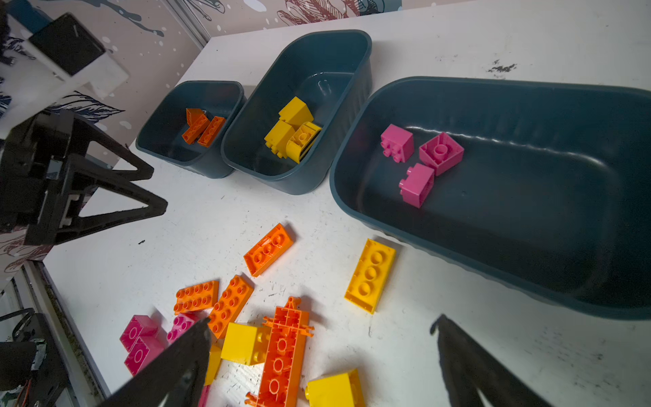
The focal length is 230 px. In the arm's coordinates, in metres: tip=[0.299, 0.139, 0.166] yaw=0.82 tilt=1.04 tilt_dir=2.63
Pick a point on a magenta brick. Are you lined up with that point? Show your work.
Magenta brick: at (396, 143)
Spot straight below the gripper: (382, 336)
Offset right in the picture ≈ 0.046 m
Offset up in the picture ≈ 0.180 m
Picture right, in the arm's axes = (cos(yaw), sin(yaw)) = (cos(0.82), sin(0.82)) = (0.682, 0.731)
Picture up, in the arm's axes = (-sin(yaw), cos(yaw)) = (-0.731, 0.682)
Move = offset right · picture right + offset up · picture up = 0.046 · (0.682, 0.731) + 0.180 · (-0.731, 0.682) = (-0.100, 0.156) m
New position = tip + move = (0.299, 0.139) + (-0.100, 0.156) = (0.199, 0.295) m
Length of the move = √((-0.100)² + 0.156²) = 0.185 m
Lined up (within 0.02 m)? 0.185 ≥ 0.02, so no
